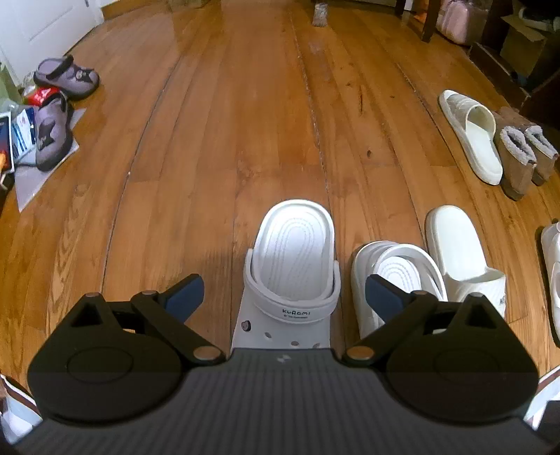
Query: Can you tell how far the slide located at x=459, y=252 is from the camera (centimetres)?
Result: 29.7 centimetres
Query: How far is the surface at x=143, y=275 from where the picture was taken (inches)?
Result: 12.5 inches
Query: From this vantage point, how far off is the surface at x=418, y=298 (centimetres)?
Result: 8.5 centimetres
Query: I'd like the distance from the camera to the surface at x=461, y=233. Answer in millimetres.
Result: 311 millimetres
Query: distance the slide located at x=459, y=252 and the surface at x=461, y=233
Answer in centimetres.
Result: 3.3 centimetres
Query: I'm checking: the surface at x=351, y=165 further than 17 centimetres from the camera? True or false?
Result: true
